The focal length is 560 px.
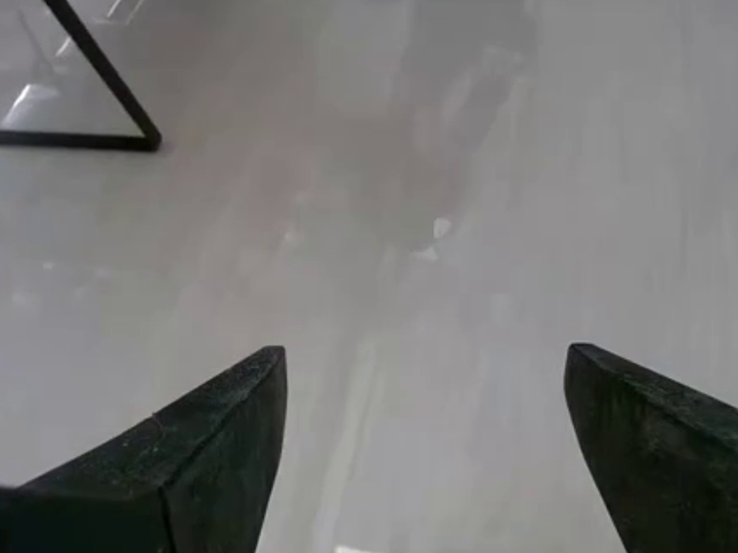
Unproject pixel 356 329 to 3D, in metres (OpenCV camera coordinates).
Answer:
(-0.006, 0.025, 0.263)

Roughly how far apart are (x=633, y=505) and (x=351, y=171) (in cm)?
25.0

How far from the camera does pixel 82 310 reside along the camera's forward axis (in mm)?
287

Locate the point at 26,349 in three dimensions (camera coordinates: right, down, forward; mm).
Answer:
(-170, 37, 279)

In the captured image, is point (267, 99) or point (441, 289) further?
point (267, 99)

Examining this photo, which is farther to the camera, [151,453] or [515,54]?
[515,54]

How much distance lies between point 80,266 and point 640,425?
295mm

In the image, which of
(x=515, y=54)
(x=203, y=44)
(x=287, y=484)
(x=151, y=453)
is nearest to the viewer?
(x=151, y=453)

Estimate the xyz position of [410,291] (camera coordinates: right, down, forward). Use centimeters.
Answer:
(2.0, 0.7, 27.0)

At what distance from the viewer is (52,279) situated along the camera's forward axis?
0.980 ft

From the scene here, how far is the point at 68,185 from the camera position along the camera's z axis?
33.0 centimetres

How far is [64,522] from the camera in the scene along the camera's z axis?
0.04 m

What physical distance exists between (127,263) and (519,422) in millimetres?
213

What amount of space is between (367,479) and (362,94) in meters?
0.22

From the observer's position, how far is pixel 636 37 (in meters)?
0.34

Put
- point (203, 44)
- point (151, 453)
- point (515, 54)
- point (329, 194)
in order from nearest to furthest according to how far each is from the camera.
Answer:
point (151, 453) → point (329, 194) → point (515, 54) → point (203, 44)

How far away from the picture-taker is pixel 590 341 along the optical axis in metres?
0.25

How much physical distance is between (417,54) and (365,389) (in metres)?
0.22

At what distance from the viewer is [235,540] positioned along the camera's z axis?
0.08 meters

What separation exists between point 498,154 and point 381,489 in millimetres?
183

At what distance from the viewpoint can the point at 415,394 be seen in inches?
9.63

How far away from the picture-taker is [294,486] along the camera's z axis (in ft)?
0.76

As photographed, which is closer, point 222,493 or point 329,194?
point 222,493
